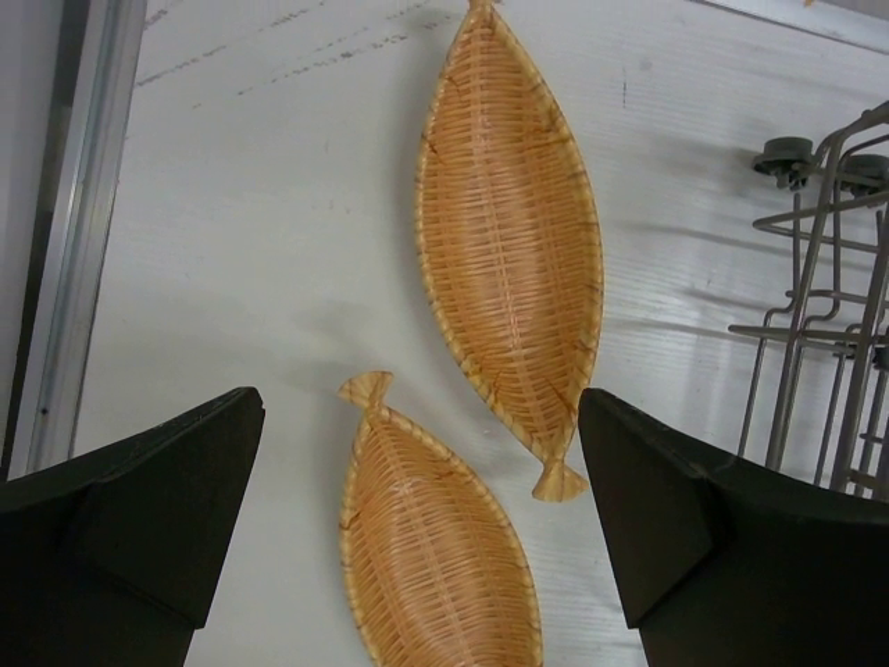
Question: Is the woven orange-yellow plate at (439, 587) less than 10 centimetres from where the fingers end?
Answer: no

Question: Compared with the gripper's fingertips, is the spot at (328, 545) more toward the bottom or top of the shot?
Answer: bottom

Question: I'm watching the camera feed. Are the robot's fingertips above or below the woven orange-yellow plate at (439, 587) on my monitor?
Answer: above

